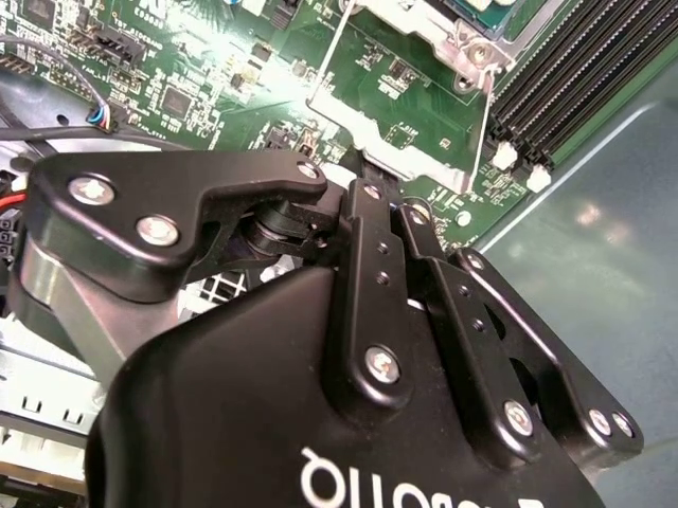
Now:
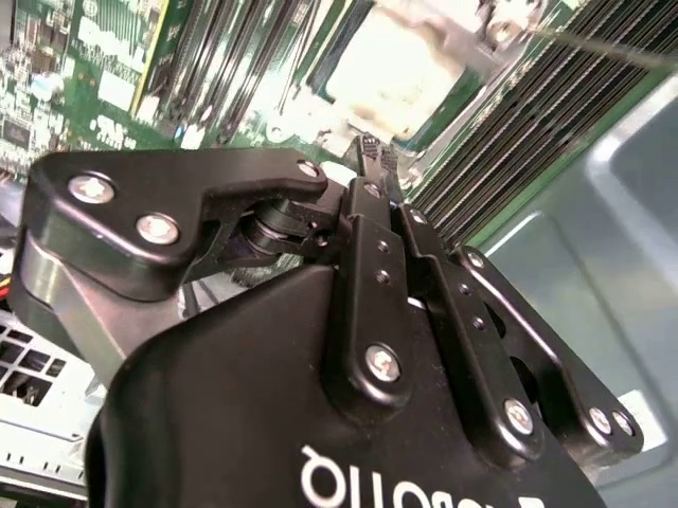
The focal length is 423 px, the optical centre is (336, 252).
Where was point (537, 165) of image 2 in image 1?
[656, 44]
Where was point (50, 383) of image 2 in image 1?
hidden
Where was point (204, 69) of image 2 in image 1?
out of view
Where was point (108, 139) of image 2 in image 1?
[149, 14]
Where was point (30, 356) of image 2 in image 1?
hidden
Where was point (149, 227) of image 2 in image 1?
on the gripper
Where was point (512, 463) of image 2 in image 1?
on the gripper
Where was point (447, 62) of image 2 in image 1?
out of view
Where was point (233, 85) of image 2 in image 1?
out of view
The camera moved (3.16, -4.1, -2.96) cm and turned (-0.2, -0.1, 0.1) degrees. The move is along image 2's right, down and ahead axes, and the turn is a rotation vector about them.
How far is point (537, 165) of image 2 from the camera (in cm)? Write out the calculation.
In image 1: (656, 44)
Lens distortion: small
Without the rotation = (656, 44) rotated by (0.2, 0.1, -0.1) degrees = (657, 41)
Parallax in y = 41 - 165 = -124 px
Pixels from centre = 41 - 252 = -211 px
Depth = (focal length · move down - pixels from centre · move ahead) / parallax = (423 · (-4.1) - (-211) · (-2.96)) / (-124) = (-1734.3 - 624.56) / (-124) = -2358.86 / (-124) = 19.0 cm
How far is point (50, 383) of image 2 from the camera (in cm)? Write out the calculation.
In image 1: hidden, so can't triangulate
Estimated depth ≈ 21.5 cm
